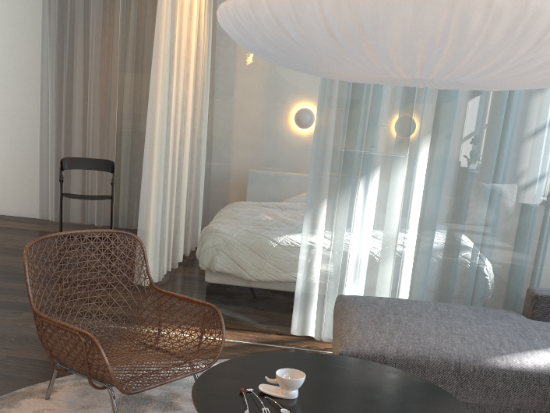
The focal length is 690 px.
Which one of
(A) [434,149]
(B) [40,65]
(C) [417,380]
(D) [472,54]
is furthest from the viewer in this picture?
(B) [40,65]

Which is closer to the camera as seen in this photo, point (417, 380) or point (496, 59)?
point (496, 59)

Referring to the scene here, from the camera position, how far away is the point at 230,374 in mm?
2185

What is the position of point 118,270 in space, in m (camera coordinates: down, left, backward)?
(0.30, 0.75, -3.26)

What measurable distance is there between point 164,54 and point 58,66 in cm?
343

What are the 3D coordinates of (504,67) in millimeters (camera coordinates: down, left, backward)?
(-391, -653, -2072)

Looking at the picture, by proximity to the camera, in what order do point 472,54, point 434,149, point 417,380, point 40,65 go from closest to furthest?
point 472,54 < point 417,380 < point 434,149 < point 40,65

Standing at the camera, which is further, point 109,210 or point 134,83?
point 109,210

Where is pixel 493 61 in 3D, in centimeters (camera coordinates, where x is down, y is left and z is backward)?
(-40, -61, -203)

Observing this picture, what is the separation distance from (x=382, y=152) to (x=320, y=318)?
0.98m

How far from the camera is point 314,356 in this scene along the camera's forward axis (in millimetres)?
2432

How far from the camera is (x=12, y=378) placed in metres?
3.11

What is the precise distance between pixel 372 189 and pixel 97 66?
4.02 meters

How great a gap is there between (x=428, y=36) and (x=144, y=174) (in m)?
2.28

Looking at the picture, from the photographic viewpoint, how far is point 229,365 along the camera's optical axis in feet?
7.44

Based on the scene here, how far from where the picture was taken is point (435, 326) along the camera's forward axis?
3061 millimetres

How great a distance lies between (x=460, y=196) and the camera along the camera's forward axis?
3.74 metres

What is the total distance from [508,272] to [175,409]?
6.42 ft

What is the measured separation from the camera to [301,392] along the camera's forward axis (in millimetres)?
2093

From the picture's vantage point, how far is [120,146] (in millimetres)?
3871

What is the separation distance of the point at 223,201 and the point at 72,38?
3.74m

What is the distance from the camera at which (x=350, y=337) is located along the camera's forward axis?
289 centimetres

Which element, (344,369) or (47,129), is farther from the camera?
(47,129)
